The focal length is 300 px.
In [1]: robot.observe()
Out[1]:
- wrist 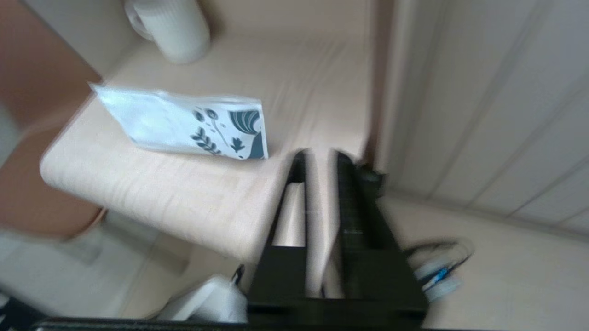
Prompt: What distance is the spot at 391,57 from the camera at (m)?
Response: 0.267 meters

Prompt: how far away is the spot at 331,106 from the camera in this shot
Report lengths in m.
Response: 0.430 meters

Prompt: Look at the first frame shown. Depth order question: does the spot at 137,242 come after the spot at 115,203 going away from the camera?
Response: yes

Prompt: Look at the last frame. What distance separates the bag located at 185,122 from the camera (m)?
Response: 0.370 meters

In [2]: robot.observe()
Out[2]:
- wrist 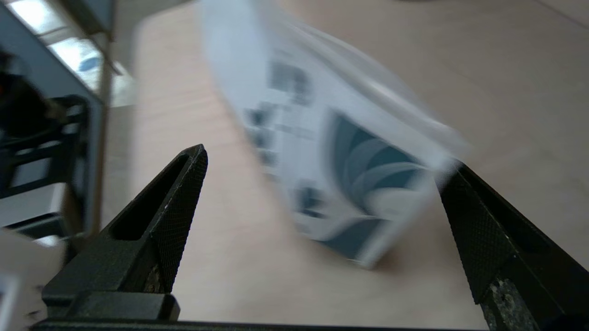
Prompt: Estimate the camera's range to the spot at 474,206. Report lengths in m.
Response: 0.090 meters

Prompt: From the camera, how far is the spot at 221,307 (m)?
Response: 0.148 meters

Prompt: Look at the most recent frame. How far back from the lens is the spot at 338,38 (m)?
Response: 0.259 meters

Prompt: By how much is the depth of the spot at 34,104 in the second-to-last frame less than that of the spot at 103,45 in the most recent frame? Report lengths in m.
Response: 1.146 meters

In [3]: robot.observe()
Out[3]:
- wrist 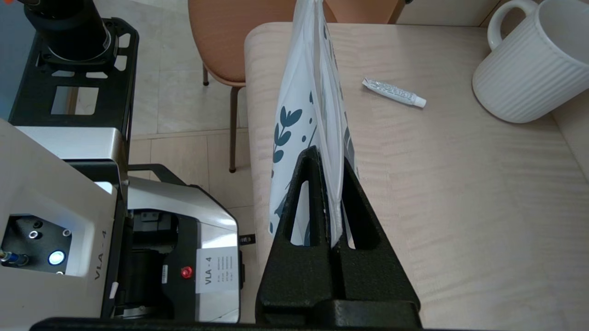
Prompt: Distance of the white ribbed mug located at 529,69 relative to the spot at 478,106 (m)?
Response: 0.066 meters

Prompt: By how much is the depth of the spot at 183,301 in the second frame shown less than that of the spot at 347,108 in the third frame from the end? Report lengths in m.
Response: 0.268 meters

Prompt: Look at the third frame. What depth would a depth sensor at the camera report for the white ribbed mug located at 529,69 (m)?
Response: 0.289 meters

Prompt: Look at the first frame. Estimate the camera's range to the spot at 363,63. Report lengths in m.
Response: 0.460 meters

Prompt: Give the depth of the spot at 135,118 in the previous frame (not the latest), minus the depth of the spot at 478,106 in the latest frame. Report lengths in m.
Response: -0.092 meters

